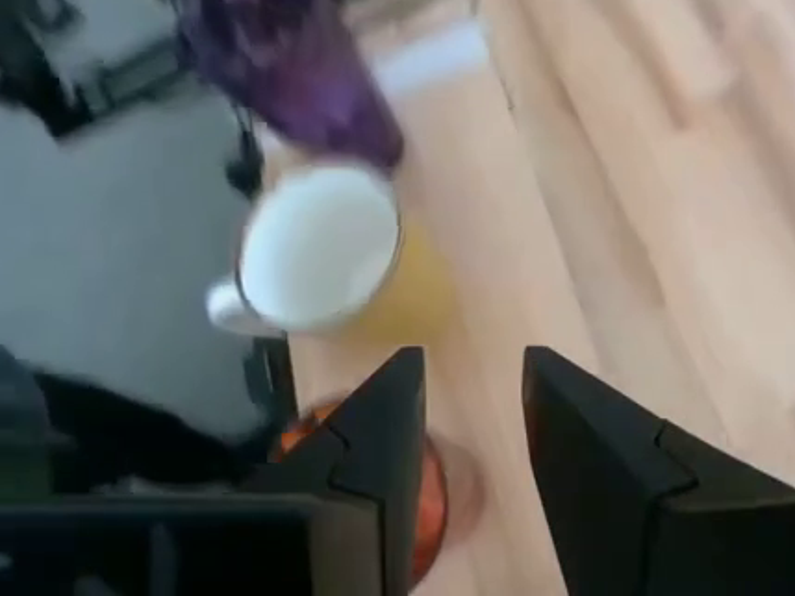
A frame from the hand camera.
[request] With 9.4 centimetres more along my pointing direction, would I still be short of the mug at (x=323, y=254)? Reply YES or NO.
[reply] YES
[request] Determine the lateral and vertical displacement of the end effector required to align it with the purple tumbler at (x=282, y=50) in the gripper's frame.
[reply] left 9.0 centimetres, then up 5.2 centimetres
[request] Give the horizontal offset in the image from the fingertips to the mug at (x=323, y=254).
[reply] left 6.2 centimetres
[request] What forward advance puts the fingertips level with the purple tumbler at (x=282, y=50)?
[reply] approximately 25.1 centimetres
